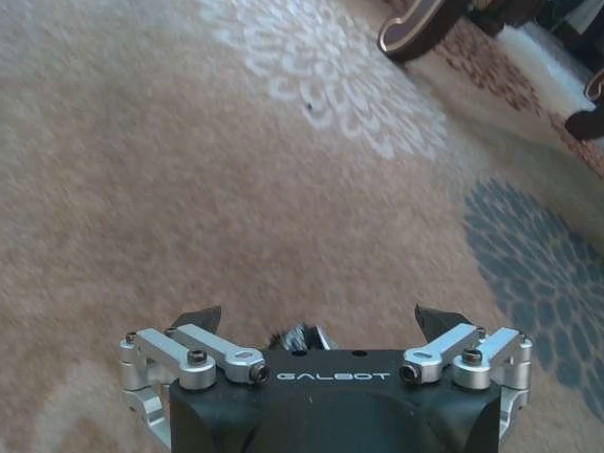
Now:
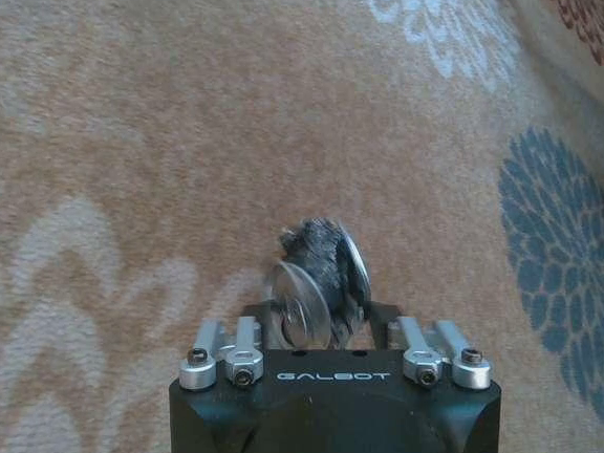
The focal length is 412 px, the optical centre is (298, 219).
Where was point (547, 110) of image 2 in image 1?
[488, 161]
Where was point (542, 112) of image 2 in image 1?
[484, 164]
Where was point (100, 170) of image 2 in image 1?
[100, 331]
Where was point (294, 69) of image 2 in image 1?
[255, 191]
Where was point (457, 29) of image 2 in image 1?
[388, 116]
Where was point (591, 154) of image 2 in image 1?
[540, 188]
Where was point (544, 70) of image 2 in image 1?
[473, 128]
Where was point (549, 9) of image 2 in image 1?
[460, 78]
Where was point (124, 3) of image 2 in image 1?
[96, 176]
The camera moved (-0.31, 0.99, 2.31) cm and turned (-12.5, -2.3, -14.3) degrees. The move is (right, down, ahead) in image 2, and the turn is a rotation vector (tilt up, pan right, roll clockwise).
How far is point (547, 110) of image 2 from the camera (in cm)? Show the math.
In image 1: (488, 161)
Lens distortion: small
Corrected for the turn = (488, 161) rotated by (12.5, 2.3, 14.3) degrees = (538, 119)
Disparity in x = 538 - 547 = -9 px, too small to triangulate
Estimated depth ≈ 60.3 cm
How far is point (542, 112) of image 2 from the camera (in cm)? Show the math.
In image 1: (484, 164)
Lens distortion: small
Corrected for the turn = (484, 164) rotated by (12.5, 2.3, 14.3) degrees = (533, 121)
Disparity in x = 533 - 542 = -9 px, too small to triangulate
Estimated depth ≈ 58.8 cm
